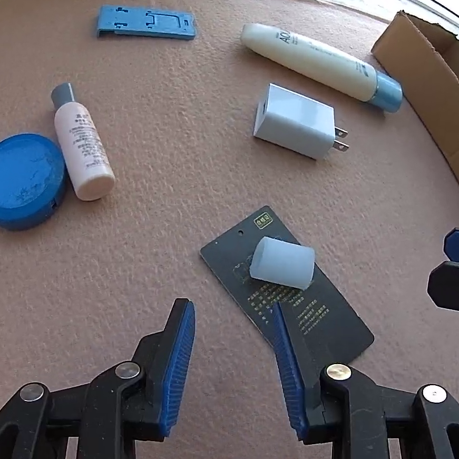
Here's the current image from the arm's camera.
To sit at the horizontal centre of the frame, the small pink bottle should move right.
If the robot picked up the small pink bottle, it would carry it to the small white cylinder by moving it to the right in the frame.
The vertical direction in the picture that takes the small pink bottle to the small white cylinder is down.
